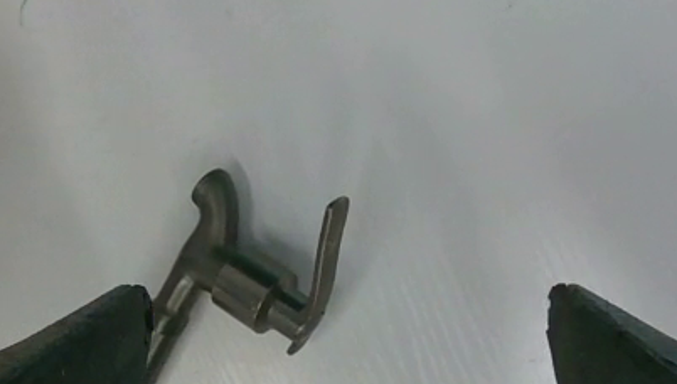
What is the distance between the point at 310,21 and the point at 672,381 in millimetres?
271

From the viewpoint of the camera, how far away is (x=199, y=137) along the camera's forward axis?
338 mm

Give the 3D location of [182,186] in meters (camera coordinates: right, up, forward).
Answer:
(-0.072, 0.002, 0.337)

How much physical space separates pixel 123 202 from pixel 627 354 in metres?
0.276

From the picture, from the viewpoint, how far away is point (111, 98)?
1.140 ft

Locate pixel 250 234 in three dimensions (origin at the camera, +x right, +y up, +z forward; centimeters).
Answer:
(-4.0, -2.0, 33.0)

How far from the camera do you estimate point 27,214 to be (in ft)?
1.142

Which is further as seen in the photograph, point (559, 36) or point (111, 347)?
point (559, 36)

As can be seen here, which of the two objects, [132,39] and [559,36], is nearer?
[559,36]

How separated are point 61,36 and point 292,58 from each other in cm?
11.5

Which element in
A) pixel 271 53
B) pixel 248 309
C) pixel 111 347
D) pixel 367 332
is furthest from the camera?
pixel 271 53

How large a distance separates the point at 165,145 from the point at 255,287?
0.287ft

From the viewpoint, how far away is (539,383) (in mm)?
303

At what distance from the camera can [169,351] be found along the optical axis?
0.321m

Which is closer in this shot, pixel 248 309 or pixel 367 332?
pixel 248 309

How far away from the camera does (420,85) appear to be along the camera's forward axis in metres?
0.325

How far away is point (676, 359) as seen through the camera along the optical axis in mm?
100

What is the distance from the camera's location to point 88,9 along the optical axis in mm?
355

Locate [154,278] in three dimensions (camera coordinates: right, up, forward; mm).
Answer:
(-84, -40, 335)

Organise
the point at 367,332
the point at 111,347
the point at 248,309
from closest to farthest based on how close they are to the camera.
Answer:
the point at 111,347 < the point at 248,309 < the point at 367,332

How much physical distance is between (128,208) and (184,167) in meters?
0.032

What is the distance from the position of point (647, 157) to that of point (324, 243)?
5.57 inches

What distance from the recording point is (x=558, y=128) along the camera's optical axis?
0.313 m
